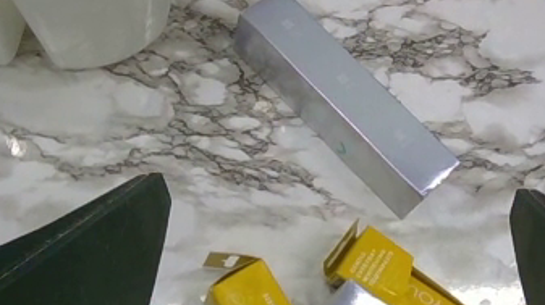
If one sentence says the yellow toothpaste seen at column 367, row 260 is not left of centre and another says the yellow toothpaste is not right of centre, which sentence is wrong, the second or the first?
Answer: the second
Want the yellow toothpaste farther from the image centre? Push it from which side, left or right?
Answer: left
